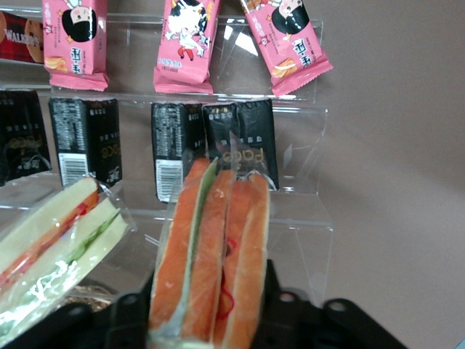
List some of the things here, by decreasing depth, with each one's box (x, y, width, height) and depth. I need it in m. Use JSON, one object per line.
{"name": "clear acrylic display rack", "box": [0, 13, 333, 292], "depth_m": 0.358}
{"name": "pink snack package", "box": [42, 0, 66, 91], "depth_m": 0.257}
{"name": "red snack package", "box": [0, 11, 44, 52], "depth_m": 0.254}
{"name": "pink snack package", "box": [153, 0, 67, 94], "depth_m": 0.246}
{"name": "pink snack package", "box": [240, 0, 93, 96], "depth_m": 0.245}
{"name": "black snack package", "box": [0, 91, 52, 95], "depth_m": 0.227}
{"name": "black snack package", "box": [203, 99, 76, 91], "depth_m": 0.211}
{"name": "black snack package", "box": [49, 98, 73, 88], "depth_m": 0.198}
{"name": "black snack package", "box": [151, 103, 55, 99], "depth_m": 0.192}
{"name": "white bread sandwich", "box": [0, 177, 128, 170], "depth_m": 0.173}

